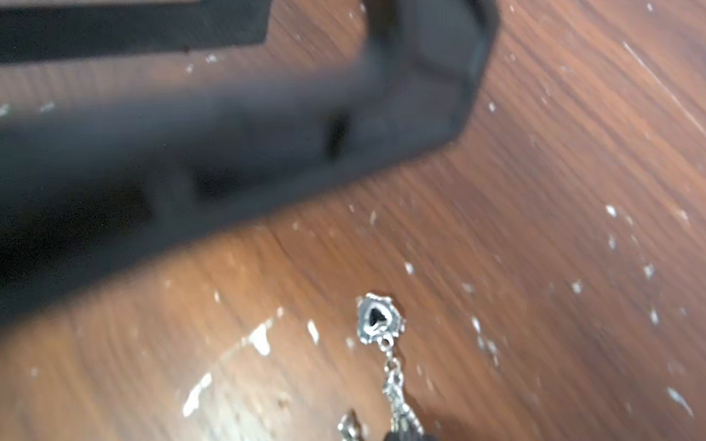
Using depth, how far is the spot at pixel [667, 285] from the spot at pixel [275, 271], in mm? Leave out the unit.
128

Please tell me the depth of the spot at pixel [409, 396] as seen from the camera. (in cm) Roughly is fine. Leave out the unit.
10

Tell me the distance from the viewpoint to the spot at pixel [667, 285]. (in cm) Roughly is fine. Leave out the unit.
11

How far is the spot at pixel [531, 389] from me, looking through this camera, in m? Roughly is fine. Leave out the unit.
0.10

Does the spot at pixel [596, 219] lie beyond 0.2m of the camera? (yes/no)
No

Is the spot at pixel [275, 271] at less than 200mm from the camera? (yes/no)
Yes

